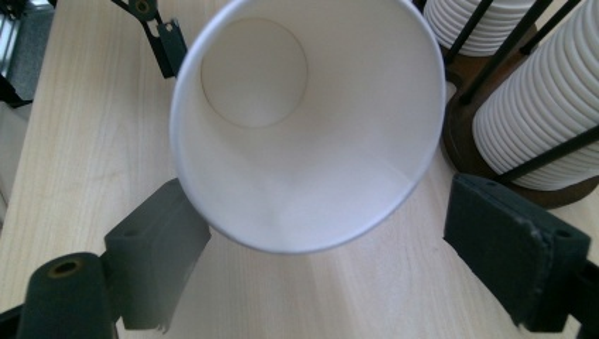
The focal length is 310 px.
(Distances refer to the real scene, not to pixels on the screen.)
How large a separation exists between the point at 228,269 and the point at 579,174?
21.2 cm

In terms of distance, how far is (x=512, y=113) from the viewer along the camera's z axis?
17.7 centimetres

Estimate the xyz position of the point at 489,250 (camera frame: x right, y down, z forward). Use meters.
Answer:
(0.049, 0.021, 0.079)

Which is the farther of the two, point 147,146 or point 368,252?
point 147,146

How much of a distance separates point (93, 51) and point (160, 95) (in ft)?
0.259

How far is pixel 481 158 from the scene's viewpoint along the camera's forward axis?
0.208m

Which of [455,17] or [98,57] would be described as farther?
[98,57]

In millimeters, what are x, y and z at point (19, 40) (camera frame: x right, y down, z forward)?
(-974, -448, 1065)

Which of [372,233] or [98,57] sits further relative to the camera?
[98,57]

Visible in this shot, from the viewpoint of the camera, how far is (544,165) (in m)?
0.174

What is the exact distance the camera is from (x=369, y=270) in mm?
192

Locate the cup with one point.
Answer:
(304, 163)

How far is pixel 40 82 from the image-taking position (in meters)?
0.247

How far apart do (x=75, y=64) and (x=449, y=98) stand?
307 millimetres

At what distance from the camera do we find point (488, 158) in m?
0.203

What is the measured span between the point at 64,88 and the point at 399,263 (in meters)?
0.285

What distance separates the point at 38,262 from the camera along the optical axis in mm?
193

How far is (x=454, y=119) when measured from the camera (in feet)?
0.727
